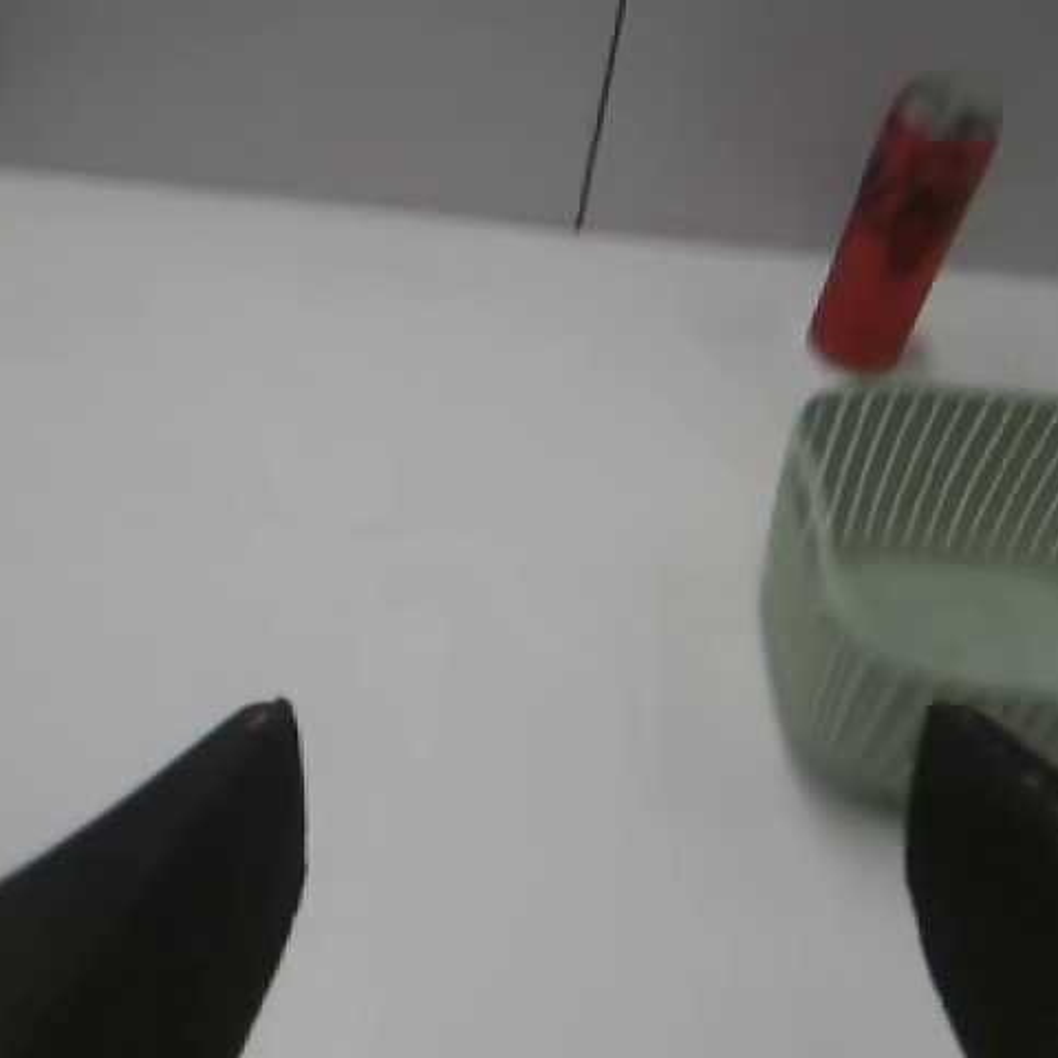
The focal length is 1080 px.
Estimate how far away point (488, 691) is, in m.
0.454
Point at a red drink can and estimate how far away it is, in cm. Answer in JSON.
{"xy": [898, 225], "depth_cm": 60.2}
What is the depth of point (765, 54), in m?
0.668
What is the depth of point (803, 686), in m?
0.420
